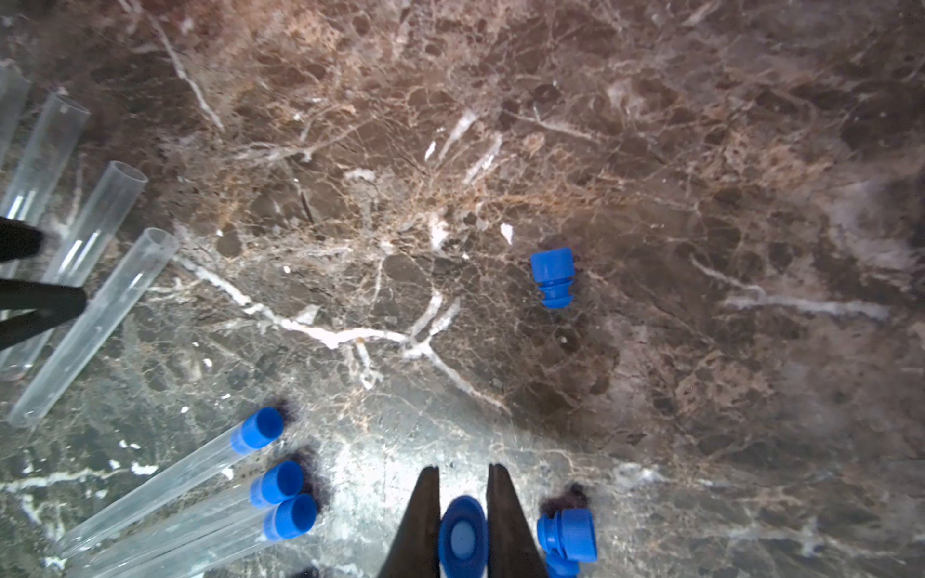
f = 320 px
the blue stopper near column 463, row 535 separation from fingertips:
2.0 cm
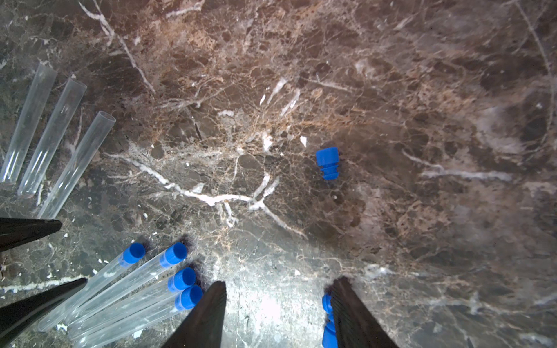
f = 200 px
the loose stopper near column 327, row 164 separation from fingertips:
8.2 cm
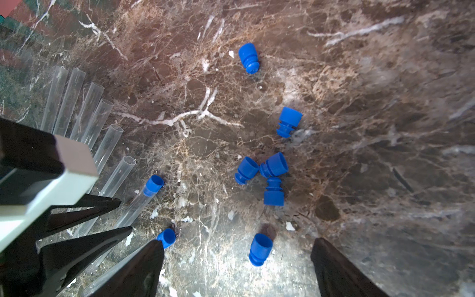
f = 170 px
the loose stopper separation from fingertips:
4.0 cm
